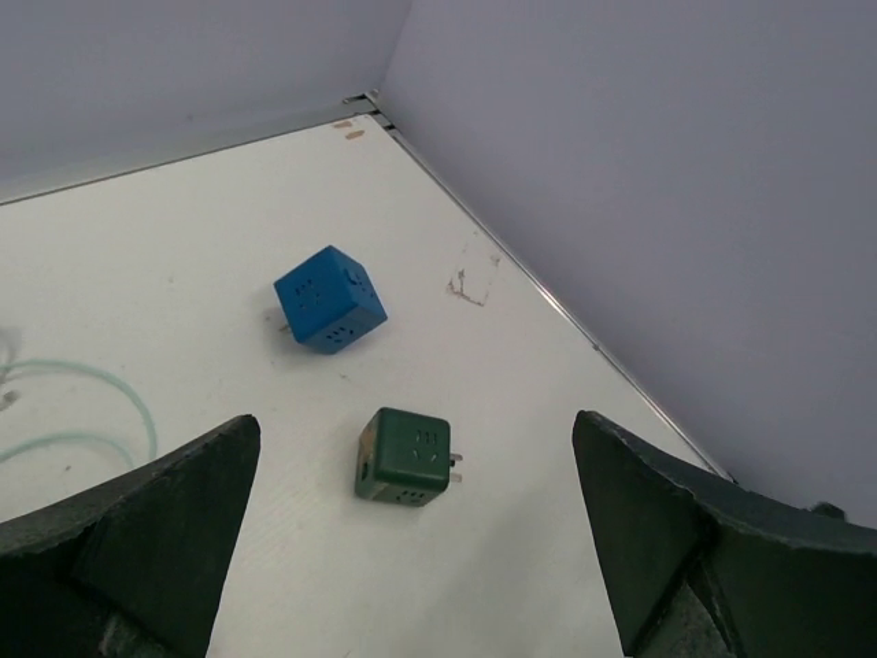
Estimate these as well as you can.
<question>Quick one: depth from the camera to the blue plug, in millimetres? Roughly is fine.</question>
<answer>409 millimetres</answer>
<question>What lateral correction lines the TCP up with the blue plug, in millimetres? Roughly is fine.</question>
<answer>left: 80 millimetres</answer>
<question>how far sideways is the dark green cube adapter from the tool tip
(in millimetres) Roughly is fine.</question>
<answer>left: 20 millimetres</answer>
